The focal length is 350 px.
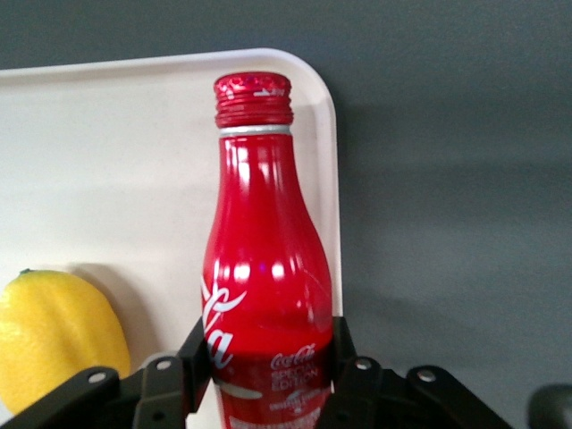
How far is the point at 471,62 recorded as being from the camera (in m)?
0.168

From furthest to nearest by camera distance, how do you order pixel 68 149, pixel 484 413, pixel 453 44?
pixel 68 149 > pixel 453 44 > pixel 484 413

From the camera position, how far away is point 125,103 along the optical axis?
0.183 m

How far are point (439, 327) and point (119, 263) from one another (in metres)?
0.183

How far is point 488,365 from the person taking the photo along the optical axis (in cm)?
19.0

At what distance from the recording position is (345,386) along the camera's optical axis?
0.304 feet

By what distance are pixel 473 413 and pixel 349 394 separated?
30mm

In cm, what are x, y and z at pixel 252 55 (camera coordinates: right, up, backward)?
(-1.9, 7.9, -17.1)

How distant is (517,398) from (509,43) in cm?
19.0

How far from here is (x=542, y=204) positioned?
17.6cm

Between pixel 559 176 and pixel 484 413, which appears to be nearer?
pixel 484 413

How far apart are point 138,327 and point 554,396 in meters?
0.238

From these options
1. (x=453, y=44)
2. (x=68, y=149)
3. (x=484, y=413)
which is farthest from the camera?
(x=68, y=149)

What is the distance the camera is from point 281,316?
0.115 meters

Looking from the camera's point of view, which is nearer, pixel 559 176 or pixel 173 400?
pixel 173 400

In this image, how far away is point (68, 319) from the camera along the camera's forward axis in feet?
0.515

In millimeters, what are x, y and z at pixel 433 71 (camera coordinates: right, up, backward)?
(72, 72, -170)

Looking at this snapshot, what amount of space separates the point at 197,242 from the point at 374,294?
0.102 meters

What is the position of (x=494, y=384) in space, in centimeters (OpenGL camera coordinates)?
(11.5, -9.6, -19.2)

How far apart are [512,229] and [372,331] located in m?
0.092

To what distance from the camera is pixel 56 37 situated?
180mm

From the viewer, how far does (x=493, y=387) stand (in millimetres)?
192
